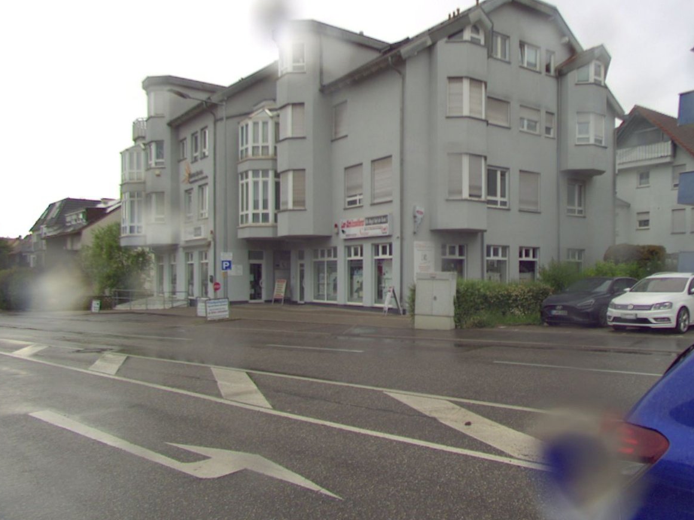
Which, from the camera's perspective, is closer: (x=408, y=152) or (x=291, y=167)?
(x=408, y=152)

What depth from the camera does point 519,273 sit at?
2517 centimetres

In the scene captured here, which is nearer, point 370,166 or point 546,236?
point 370,166

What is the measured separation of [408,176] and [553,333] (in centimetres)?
936

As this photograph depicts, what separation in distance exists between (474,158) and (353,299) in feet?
25.3

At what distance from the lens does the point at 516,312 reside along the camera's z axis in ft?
58.5

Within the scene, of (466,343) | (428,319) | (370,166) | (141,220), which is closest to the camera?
(466,343)

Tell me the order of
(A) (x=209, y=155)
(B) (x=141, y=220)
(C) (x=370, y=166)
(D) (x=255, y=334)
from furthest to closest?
(B) (x=141, y=220) → (A) (x=209, y=155) → (C) (x=370, y=166) → (D) (x=255, y=334)

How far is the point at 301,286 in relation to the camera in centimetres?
2935

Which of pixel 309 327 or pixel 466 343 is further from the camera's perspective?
pixel 309 327

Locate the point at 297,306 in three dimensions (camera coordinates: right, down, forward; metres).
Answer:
(-2.35, 2.18, 28.98)

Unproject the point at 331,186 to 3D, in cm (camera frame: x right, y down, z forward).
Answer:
(-61, -311, 2635)

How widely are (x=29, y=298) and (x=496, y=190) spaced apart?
31693 millimetres

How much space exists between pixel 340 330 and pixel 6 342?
919 centimetres

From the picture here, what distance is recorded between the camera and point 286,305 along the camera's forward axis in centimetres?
3074

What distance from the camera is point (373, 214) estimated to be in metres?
23.7

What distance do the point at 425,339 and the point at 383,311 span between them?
24.3 ft

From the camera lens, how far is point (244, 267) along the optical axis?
29.7m

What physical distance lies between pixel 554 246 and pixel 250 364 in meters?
19.3

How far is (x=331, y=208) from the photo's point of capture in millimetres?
26297

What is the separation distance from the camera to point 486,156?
22.5m

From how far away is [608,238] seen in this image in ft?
94.7

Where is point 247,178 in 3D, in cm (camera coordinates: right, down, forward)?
(-476, -387, 2976)
